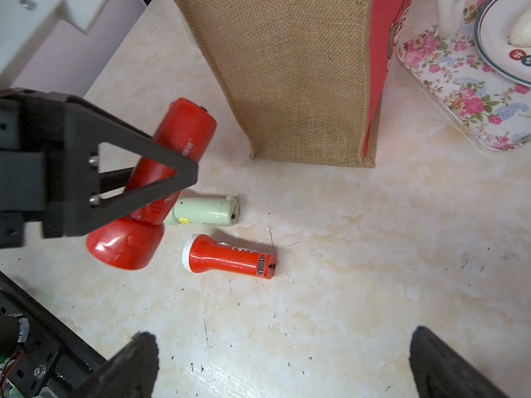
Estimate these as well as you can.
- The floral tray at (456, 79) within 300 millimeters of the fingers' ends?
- Nope
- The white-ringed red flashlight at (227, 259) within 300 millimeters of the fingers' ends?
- Yep
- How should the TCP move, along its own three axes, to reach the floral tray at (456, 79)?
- 244 millimeters right, 64 millimeters up, 342 millimeters forward
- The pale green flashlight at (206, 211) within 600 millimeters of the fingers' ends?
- Yep
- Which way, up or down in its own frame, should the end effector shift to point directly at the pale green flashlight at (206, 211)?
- Down
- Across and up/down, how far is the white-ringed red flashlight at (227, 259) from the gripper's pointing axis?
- 71 millimeters left, 121 millimeters down
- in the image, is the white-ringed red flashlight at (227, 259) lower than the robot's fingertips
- Nope
